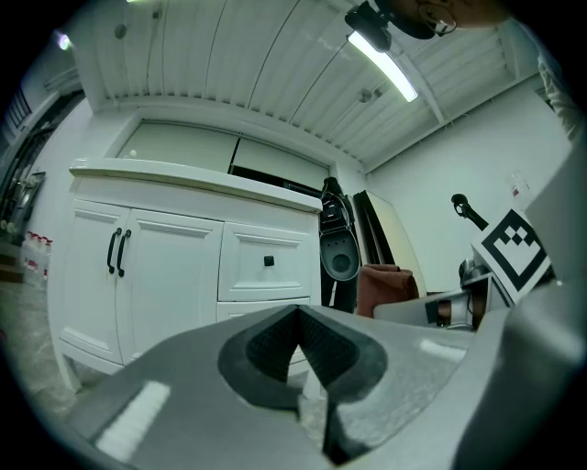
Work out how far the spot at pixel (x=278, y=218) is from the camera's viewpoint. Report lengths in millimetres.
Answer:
approximately 478mm
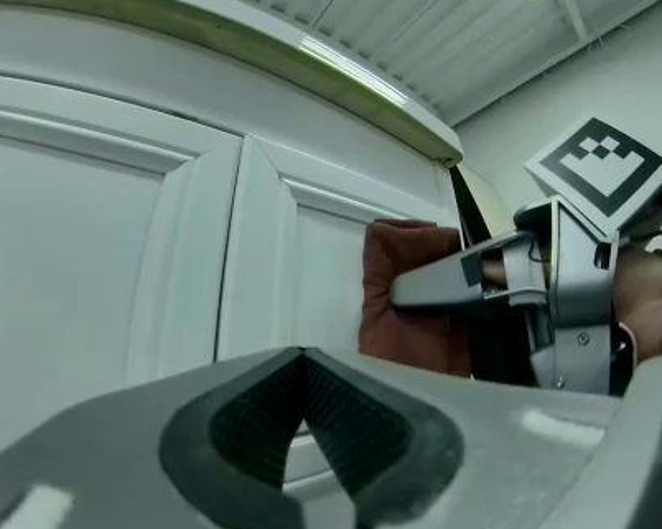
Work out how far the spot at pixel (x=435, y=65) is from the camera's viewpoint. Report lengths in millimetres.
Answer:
approximately 2007mm
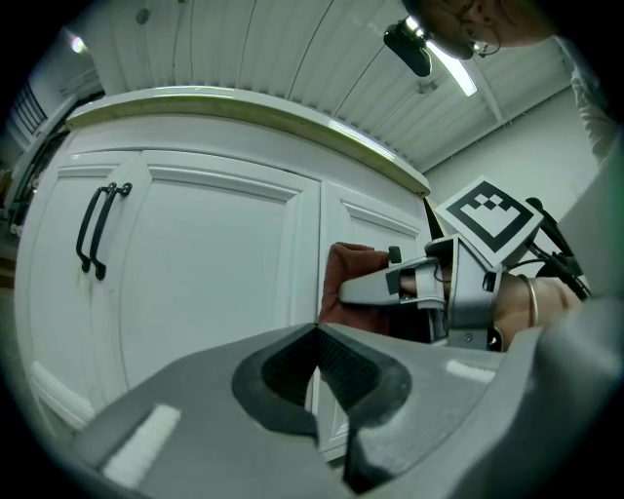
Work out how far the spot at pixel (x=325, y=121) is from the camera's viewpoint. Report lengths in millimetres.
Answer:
approximately 219mm
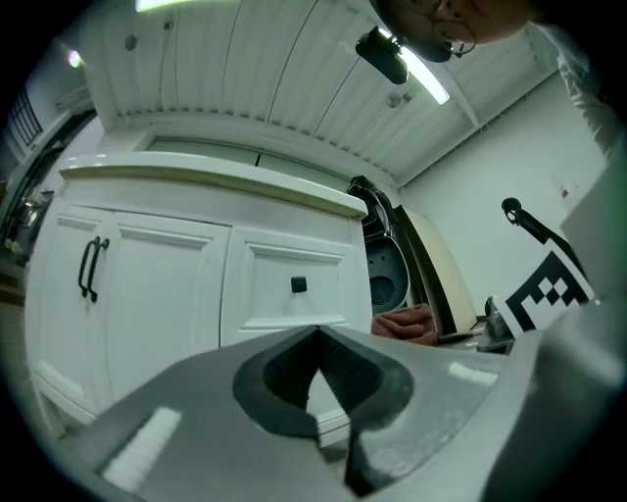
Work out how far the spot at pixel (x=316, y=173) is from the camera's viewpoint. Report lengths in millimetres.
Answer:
approximately 2226mm
